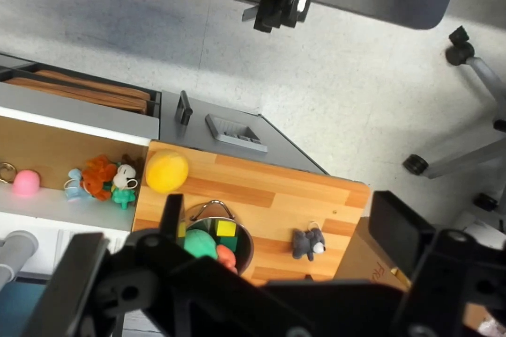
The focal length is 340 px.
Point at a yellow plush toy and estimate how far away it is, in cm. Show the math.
Position in the image: (167, 171)
Edges: (163, 193), (171, 150)
Span in pixels = sqrt((171 - 163)^2 + (193 - 150)^2) = 44 px
Physical span ≈ 6.8 cm
Depth = focal length * physical span / span in pixels = 340 * 6.8 / 44 = 52.5 cm
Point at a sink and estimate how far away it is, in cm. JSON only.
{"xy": [44, 149], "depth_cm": 59.2}
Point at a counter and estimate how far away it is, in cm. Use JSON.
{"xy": [244, 180], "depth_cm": 56.3}
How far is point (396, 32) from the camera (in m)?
1.06
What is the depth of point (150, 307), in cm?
10.5
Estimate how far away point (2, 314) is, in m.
0.49
